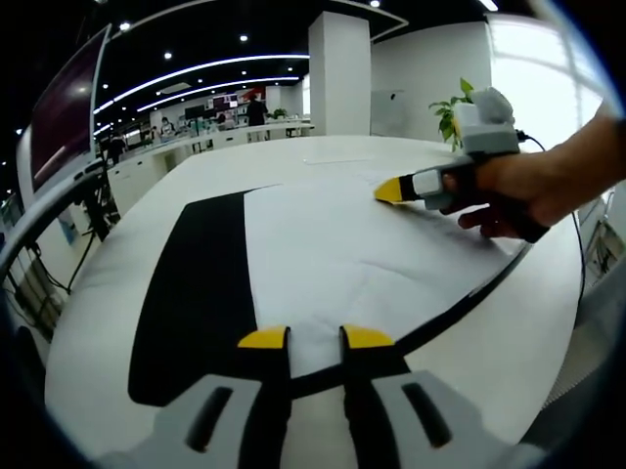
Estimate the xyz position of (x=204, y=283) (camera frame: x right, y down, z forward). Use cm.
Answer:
(-9.7, 4.3, 15.8)

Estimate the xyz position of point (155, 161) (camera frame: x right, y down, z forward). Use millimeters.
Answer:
(-1864, -843, 1742)

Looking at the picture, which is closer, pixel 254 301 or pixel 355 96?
pixel 254 301

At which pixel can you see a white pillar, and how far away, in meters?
[337, 68], 2.109 meters

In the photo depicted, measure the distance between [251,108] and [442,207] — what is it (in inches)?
182.71

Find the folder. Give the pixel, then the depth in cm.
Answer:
(191, 294), 14.6 cm

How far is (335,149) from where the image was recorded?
64.6 cm

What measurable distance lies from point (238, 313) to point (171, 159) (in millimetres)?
3080

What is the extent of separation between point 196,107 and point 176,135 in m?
0.87

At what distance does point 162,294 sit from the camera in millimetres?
144

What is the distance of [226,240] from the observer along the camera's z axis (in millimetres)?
212

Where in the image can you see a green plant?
(455, 103)

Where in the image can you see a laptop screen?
(68, 117)

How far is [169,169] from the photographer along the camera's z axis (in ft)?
7.21

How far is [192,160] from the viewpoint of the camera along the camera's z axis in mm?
702

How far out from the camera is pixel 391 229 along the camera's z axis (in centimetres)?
21.1

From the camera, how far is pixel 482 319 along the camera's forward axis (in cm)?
11.3

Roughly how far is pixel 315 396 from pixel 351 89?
3128 mm

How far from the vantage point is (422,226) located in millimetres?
211

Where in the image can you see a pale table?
[109, 254]

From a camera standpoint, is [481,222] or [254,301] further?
[481,222]

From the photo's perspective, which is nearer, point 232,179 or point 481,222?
point 481,222

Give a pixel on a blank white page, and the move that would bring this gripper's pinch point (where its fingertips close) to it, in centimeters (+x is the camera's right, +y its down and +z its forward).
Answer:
(333, 245), offset (1.3, -4.8, 7.9)
